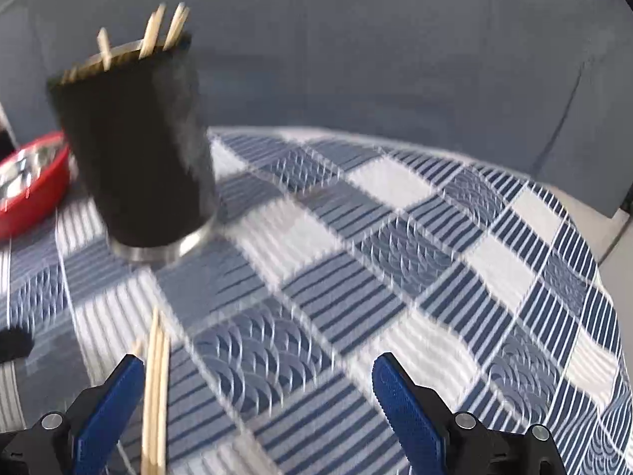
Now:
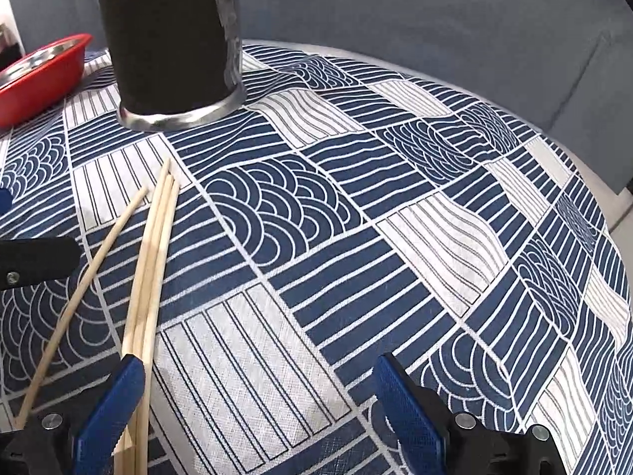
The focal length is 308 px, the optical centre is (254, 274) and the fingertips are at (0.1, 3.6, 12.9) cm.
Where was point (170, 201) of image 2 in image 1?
[164, 359]
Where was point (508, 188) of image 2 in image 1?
[489, 277]
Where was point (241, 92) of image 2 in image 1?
[220, 211]
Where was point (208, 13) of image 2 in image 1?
[172, 155]
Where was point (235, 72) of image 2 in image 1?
[210, 200]
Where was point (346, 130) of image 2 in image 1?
[322, 253]
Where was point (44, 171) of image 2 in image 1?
[48, 310]
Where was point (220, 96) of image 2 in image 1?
[199, 224]
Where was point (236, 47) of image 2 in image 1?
[208, 175]
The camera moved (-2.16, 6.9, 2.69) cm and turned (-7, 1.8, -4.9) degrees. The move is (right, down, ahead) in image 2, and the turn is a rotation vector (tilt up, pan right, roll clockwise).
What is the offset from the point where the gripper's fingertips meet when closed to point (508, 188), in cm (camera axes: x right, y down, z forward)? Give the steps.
Match in image 1: (489, 277)
Lens distortion: too large to triangulate
Estimated depth ≈ 19.4 cm
Right of the camera ≈ 22.3 cm
Down from the camera ≈ -7.6 cm
Offset = (right, down, depth) - fingertips = (22.3, -7.6, 19.4) - (0.1, 3.6, 12.9) = (22.2, -11.2, 6.5) cm
Is that point where the fingertips would close? no
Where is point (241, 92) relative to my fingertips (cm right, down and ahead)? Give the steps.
Match in image 1: (220, 211)
Lens distortion: too large to triangulate
Estimated depth ≈ 23.3 cm
Right of the camera ≈ -1.2 cm
Down from the camera ≈ -15.8 cm
Offset = (right, down, depth) - fingertips = (-1.2, -15.8, 23.3) - (0.1, 3.6, 12.9) = (-1.3, -19.4, 10.4) cm
Is that point where the fingertips would close? no
